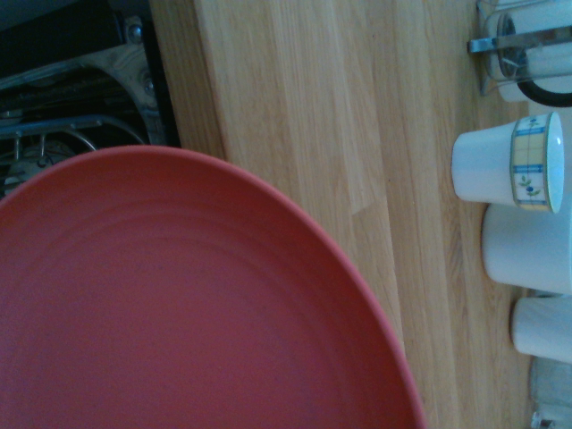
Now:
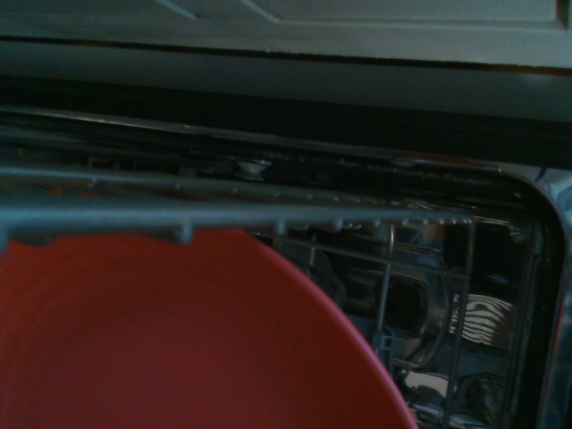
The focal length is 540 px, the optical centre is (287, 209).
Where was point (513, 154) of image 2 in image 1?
[71, 46]
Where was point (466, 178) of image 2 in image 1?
[78, 81]
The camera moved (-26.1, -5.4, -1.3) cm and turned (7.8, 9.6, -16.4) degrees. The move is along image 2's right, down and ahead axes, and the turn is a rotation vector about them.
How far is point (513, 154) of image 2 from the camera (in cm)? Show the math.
Same point in image 1: (71, 46)
Lens distortion: small
Without the rotation = (71, 46) rotated by (-7.8, -9.6, 16.4) degrees = (19, 45)
Disparity in x = 19 - 513 = -494 px
Pixels from centre = 19 - 287 = -268 px
Depth = (focal length * move right - pixels from centre * move ahead) / disparity = (540 * (-26.1) - (-268) * (-1.3)) / (-494) = (-14094 - 348.4) / (-494) = -14442.4 / (-494) = 29.2 cm
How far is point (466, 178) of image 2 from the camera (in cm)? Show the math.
Same point in image 1: (78, 81)
Lens distortion: small
Without the rotation = (78, 81) rotated by (-7.8, -9.6, 16.4) degrees = (13, 80)
Disparity in x = 13 - 466 = -453 px
Pixels from centre = 13 - 287 = -274 px
Depth = (focal length * move right - pixels from centre * move ahead) / disparity = (540 * (-26.1) - (-274) * (-1.3)) / (-453) = (-14094 - 356.2) / (-453) = -14450.2 / (-453) = 31.9 cm
